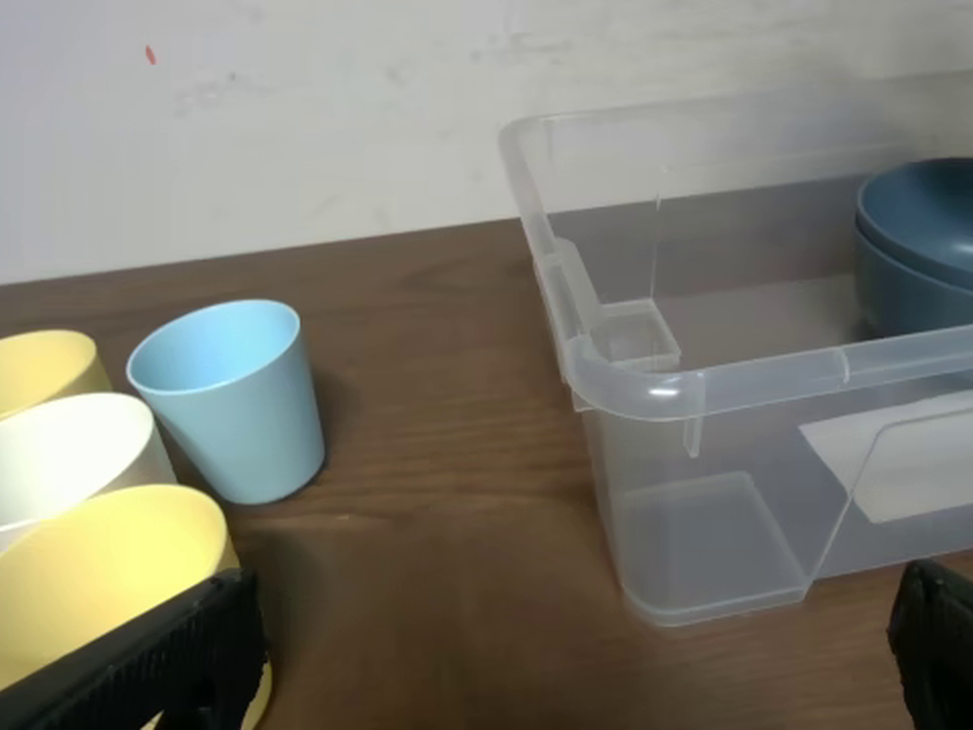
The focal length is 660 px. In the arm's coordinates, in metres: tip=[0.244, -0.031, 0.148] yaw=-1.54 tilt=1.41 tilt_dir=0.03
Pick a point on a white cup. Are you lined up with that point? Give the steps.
White cup: at (76, 449)
Spot straight below the gripper: below the image
Error right in the image ≈ -0.215 m
Error up in the image ≈ 0.153 m
Image right, in the arm's axes = (cos(yaw), sin(yaw)) = (cos(-1.54), sin(-1.54)) = (0.031, -1.000)
Image up, in the arm's axes = (-sin(yaw), cos(yaw)) = (1.000, 0.031)
Move = error right × image right + error up × image up = -0.215 × (0.031, -1.000) + 0.153 × (1.000, 0.031) = (0.146, 0.220) m
New position = tip + move = (0.244, -0.031) + (0.146, 0.220) = (0.390, 0.189) m
Length of the move = √(0.146² + 0.220²) = 0.264 m
Lined up (within 0.02 m)? 0.264 ≥ 0.02, so no
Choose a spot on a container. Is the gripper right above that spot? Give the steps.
Container: at (813, 453)
Spot straight below the gripper: below the image
Error right in the image ≈ 0.079 m
Error up in the image ≈ 0.097 m
Image right, in the arm's axes = (cos(yaw), sin(yaw)) = (cos(-1.54), sin(-1.54)) = (0.031, -1.000)
Image up, in the arm's axes = (-sin(yaw), cos(yaw)) = (1.000, 0.031)
Move = error right × image right + error up × image up = 0.079 × (0.031, -1.000) + 0.097 × (1.000, 0.031) = (0.099, -0.076) m
New position = tip + move = (0.244, -0.031) + (0.099, -0.076) = (0.343, -0.107) m
Length of the move = √(0.099² + (-0.076)²) = 0.125 m
Lined up (within 0.02 m)? 0.125 ≥ 0.02, so no
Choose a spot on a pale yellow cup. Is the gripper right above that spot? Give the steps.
Pale yellow cup: at (29, 368)
Spot straight below the gripper: below the image
Error right in the image ≈ -0.266 m
Error up in the image ≈ 0.203 m
Image right, in the arm's axes = (cos(yaw), sin(yaw)) = (cos(-1.54), sin(-1.54)) = (0.031, -1.000)
Image up, in the arm's axes = (-sin(yaw), cos(yaw)) = (1.000, 0.031)
Move = error right × image right + error up × image up = -0.266 × (0.031, -1.000) + 0.203 × (1.000, 0.031) = (0.195, 0.272) m
New position = tip + move = (0.244, -0.031) + (0.195, 0.272) = (0.439, 0.241) m
Length of the move = √(0.195² + 0.272²) = 0.335 m
Lined up (within 0.02 m)? 0.335 ≥ 0.02, so no
